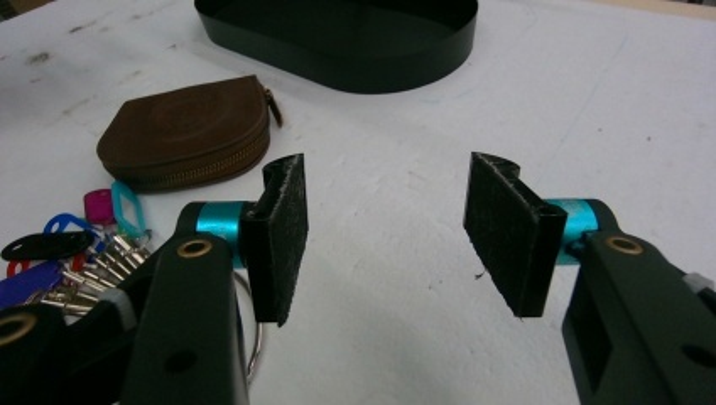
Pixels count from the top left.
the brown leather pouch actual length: 11.7 centimeters
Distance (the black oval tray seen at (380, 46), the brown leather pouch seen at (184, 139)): 18.6 centimeters
